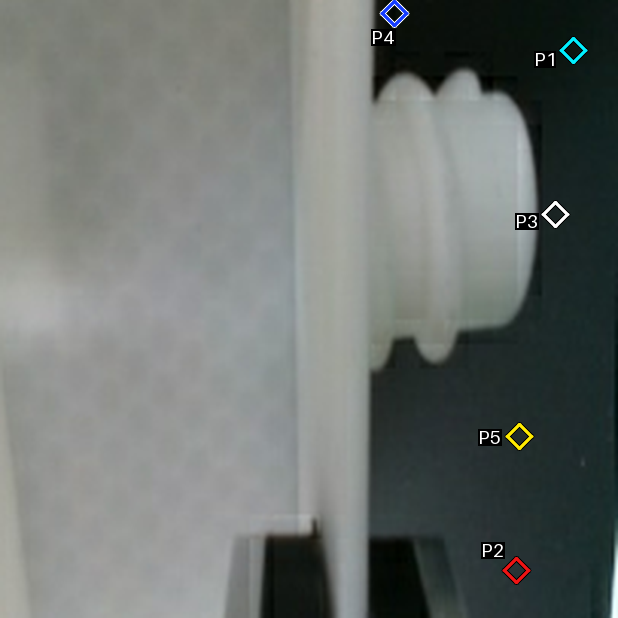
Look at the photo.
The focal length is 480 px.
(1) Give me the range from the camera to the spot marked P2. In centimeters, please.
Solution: The distance from the camera to the spot marked P2 is 12.8 cm.
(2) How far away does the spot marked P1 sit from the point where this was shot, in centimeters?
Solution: The spot marked P1 lies at roughly 10.9 cm from the camera.
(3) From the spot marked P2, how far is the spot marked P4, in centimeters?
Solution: Straight-line distance, the spot marked P2 to the spot marked P4: 8.7 cm.
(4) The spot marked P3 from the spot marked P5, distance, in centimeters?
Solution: The actual distance between the spot marked P3 and the spot marked P5 is close to 3.2 cm.
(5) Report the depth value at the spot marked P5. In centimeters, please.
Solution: The scene depth at the spot marked P5 is 12.2 cm.
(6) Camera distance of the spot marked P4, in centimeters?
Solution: The spot marked P4 lies at roughly 10.1 cm from the camera.
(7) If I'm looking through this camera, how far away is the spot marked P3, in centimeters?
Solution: Along the camera's viewing axis, the spot marked P3 is 11.5 cm out.
